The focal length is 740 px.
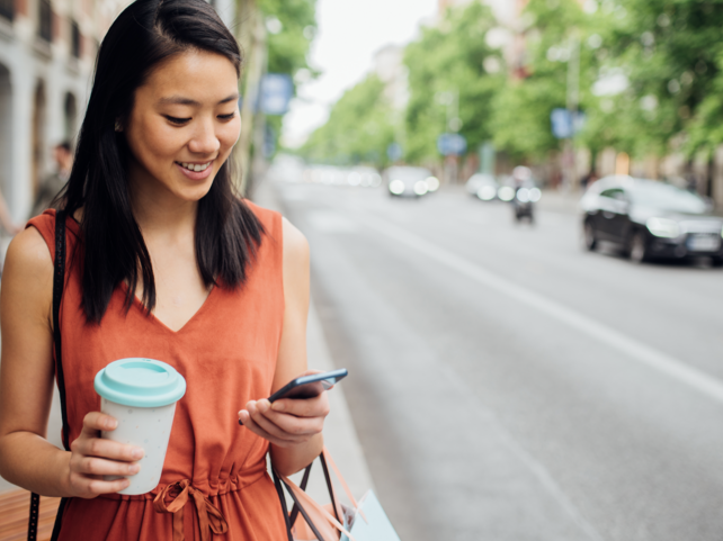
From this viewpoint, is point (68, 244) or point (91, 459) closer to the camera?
point (91, 459)

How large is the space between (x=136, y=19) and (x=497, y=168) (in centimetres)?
7495

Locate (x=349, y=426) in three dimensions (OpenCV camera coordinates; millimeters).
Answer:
(-75, 1006, 4799)

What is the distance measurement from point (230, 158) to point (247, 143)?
21.7m

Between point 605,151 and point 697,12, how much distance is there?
2369 centimetres

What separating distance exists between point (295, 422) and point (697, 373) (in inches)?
240

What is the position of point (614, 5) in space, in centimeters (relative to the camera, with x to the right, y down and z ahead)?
(1066, -1121, 3090)

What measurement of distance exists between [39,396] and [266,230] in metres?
0.60

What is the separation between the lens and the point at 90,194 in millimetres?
1571

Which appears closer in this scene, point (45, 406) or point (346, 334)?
point (45, 406)

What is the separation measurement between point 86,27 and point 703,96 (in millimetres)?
21846

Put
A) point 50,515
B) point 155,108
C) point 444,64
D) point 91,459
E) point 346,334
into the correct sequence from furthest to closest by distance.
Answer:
point 444,64 > point 346,334 > point 50,515 > point 155,108 > point 91,459

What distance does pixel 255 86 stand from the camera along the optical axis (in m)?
31.8

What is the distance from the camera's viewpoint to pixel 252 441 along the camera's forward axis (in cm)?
157

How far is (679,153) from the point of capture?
1087 inches

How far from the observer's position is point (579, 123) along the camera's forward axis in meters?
41.6

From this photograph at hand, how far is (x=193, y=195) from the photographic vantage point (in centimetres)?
153

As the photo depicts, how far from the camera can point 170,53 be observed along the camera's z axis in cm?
145

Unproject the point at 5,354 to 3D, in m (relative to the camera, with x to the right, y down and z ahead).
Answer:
(-0.70, 0.17, 1.49)

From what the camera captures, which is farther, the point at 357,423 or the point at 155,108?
the point at 357,423

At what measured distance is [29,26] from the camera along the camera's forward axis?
16376mm

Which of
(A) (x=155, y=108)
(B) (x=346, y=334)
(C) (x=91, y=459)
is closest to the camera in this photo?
(C) (x=91, y=459)

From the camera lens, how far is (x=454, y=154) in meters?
67.6
